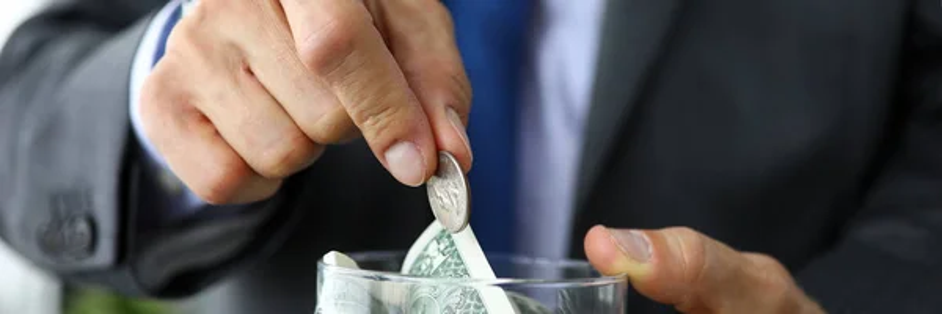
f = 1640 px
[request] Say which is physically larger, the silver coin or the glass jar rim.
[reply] the glass jar rim
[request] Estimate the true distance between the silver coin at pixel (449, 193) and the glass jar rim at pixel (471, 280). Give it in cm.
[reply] 5.9 centimetres
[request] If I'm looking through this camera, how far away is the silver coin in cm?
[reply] 49.0 centimetres
